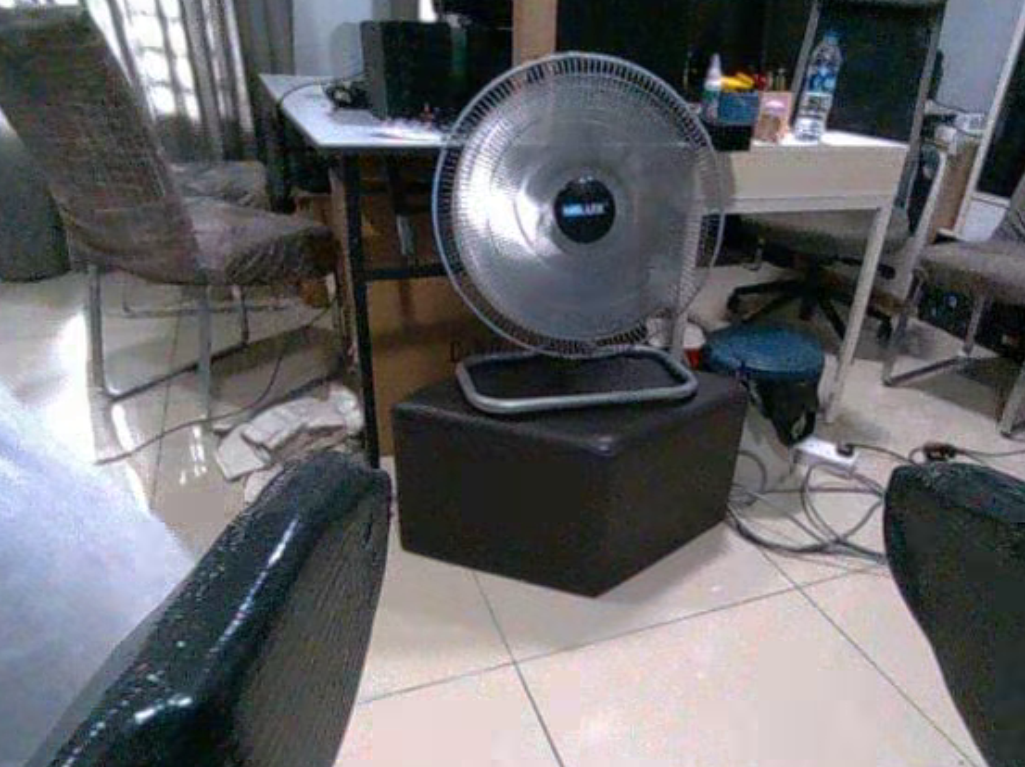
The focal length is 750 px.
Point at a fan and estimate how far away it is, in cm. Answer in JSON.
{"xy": [577, 206], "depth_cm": 108.8}
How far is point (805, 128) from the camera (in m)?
1.463
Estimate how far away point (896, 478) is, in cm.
10.3
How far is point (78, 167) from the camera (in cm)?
139.0
